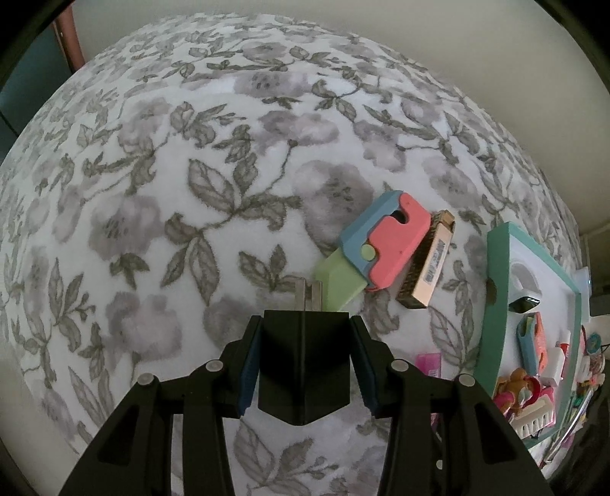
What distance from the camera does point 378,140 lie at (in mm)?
187

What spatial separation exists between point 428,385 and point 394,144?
203mm

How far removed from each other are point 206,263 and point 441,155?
243 mm

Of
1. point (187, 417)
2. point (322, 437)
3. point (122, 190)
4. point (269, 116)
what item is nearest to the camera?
point (187, 417)

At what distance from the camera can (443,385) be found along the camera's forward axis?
2.65 inches

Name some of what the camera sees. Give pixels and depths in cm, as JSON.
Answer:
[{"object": "gold lighter", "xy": [428, 267], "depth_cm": 14.0}, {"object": "floral cloth", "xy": [190, 171], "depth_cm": 15.4}, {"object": "black plug adapter", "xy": [304, 362], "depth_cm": 9.1}]

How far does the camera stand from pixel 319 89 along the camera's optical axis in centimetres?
19.1

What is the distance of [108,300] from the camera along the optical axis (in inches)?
4.80

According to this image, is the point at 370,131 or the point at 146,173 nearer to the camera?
the point at 146,173

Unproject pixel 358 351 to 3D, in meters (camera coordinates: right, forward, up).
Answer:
(0.023, 0.092, -0.038)

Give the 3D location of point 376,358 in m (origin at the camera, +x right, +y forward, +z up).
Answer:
(0.028, 0.082, -0.037)

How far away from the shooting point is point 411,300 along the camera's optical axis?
0.139 metres

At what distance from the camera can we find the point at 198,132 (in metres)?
0.165

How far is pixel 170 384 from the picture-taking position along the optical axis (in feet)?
0.221

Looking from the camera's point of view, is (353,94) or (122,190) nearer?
(122,190)

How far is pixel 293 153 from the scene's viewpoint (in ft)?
0.558

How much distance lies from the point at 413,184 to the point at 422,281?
0.093 metres
